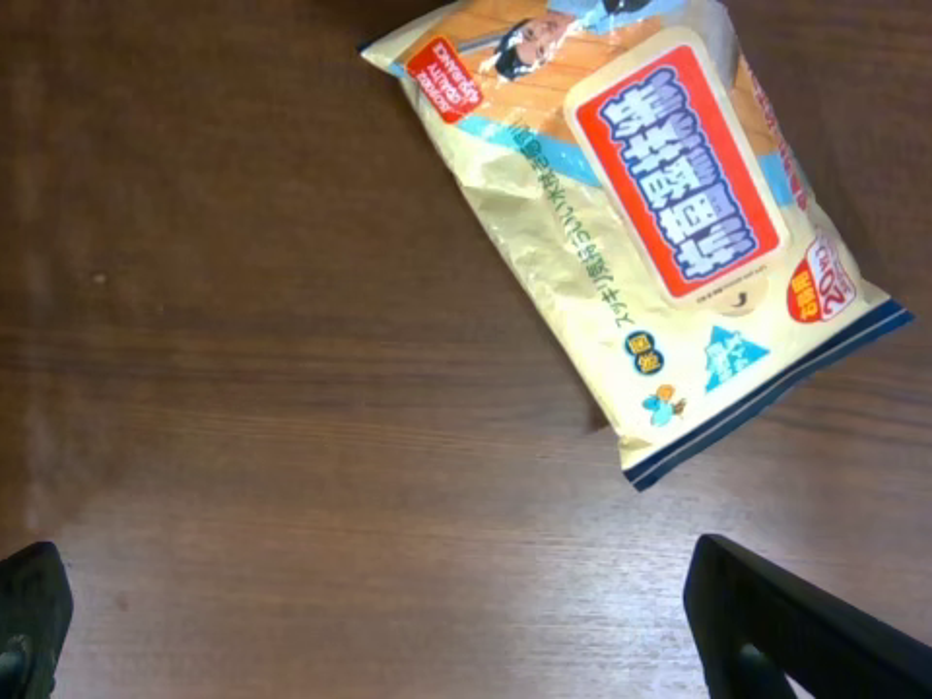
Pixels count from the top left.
> The yellow packet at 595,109: lateral and vertical shift needed to align the TCP? Round it. Reply in plain English.
Shift 8 cm right and 5 cm up.
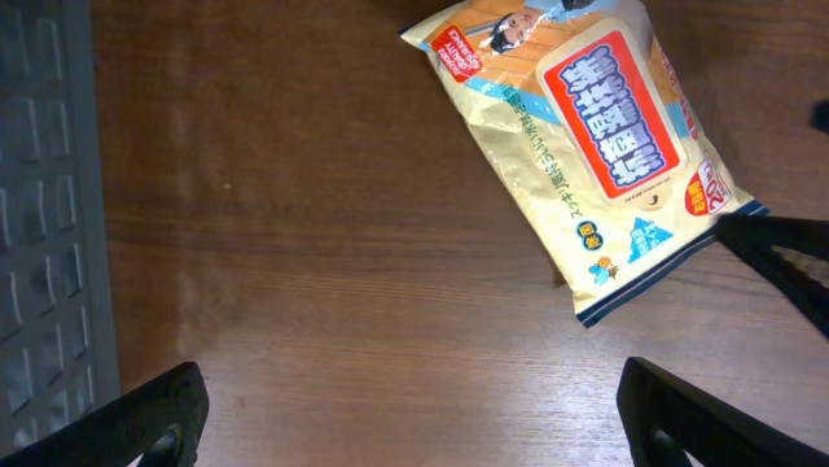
> The yellow packet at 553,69: lateral and vertical shift needed to align the TCP? Round it. Reply in plain English.
Shift 8 cm right and 5 cm up.
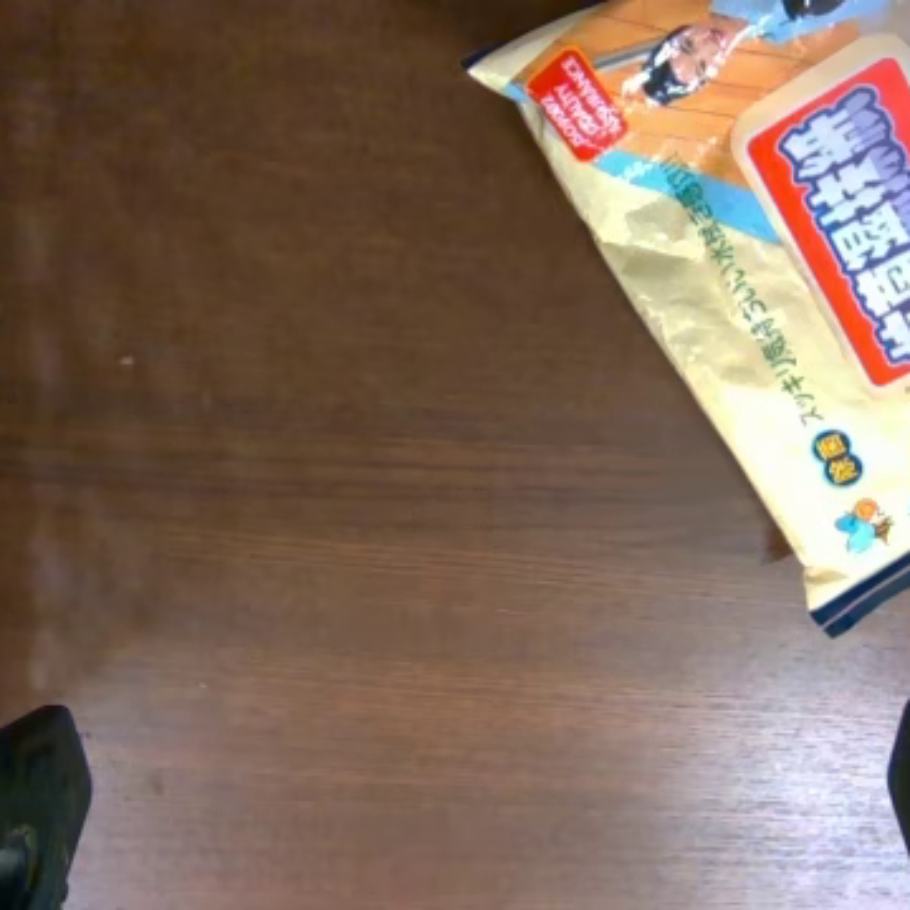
> The yellow packet at 772,142: lateral and vertical shift needed to align the TCP? Round it. Reply in plain English.
Shift 8 cm right and 5 cm up.
